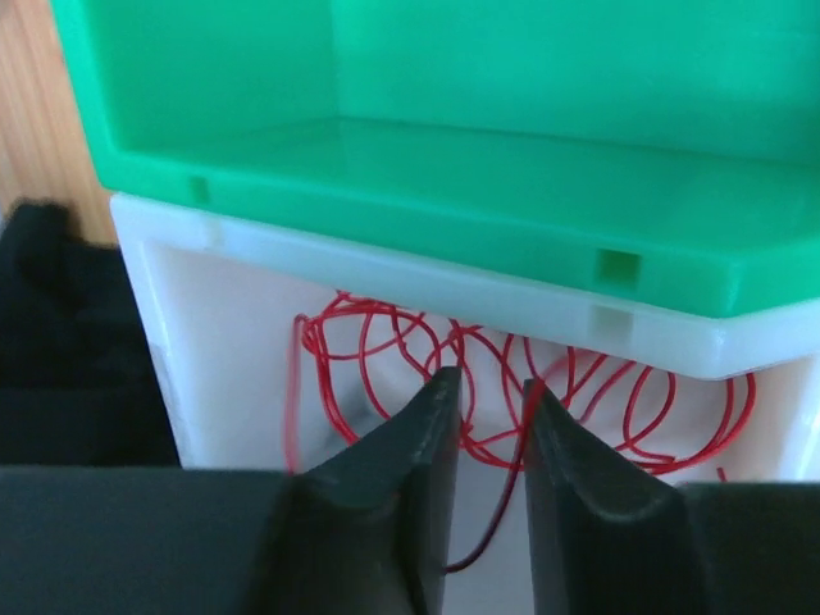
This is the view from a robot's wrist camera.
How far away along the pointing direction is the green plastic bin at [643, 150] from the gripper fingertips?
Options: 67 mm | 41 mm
41 mm
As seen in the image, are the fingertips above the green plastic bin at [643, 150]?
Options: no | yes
no
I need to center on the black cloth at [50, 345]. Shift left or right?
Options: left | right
left
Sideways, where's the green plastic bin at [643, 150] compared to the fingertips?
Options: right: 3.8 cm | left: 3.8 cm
right: 3.8 cm
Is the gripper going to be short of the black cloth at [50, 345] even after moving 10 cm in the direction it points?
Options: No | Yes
No
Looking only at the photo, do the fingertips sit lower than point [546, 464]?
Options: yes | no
no
